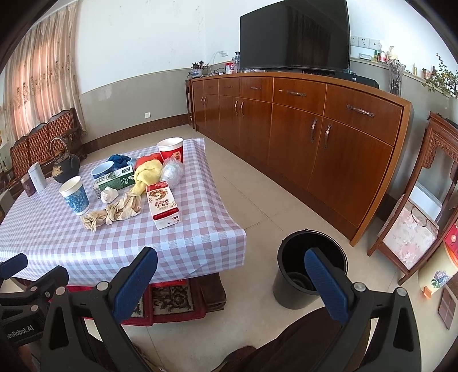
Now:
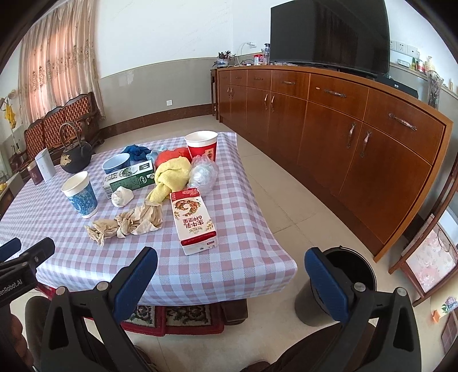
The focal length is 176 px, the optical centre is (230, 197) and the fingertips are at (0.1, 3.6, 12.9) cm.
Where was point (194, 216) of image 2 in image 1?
[163, 200]
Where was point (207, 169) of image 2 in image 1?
[174, 166]
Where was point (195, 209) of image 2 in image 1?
[164, 195]
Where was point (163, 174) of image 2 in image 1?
[140, 174]
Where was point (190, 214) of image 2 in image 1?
[160, 198]
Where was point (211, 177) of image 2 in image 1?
[177, 173]
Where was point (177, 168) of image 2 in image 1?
[151, 168]
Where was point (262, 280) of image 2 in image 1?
[218, 246]
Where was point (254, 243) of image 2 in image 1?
[209, 218]
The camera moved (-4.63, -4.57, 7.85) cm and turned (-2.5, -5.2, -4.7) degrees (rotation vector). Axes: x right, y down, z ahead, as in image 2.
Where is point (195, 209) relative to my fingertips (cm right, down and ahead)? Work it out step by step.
Same point in image 1: (164, 195)
Lens distortion: small
With the camera's turn undone = (164, 195) rotated by (2.5, 5.2, 4.7) degrees = (182, 183)
Parallax in y = 183 - 209 = -26 px
Pixels from centre = 183 - 197 = -14 px
Depth = (focal length × move down - pixels from centre × move ahead) / parallax = (176 × (-4.57) - (-14) × 7.85) / (-26) = (-804.32 - (-109.9)) / (-26) = -694.42 / (-26) = 26.7 cm
Right of the camera ≈ -5.5 cm
Down from the camera ≈ 1.9 cm
Offset = (right, down, depth) - fingertips = (-5.5, 1.9, 26.7) - (0.1, 3.6, 12.9) = (-5.6, -1.7, 13.8) cm
If I closed now, would that point be between the fingertips? no
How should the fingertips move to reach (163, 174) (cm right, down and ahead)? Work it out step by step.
Same point in image 1: (140, 174)
Lens distortion: too large to triangulate
Estimated depth ≈ 31.7 cm
Right of the camera ≈ -12.9 cm
Down from the camera ≈ -4.3 cm
Offset = (right, down, depth) - fingertips = (-12.9, -4.3, 31.7) - (0.1, 3.6, 12.9) = (-13.0, -7.9, 18.8) cm
If I closed now, would that point be between the fingertips? no
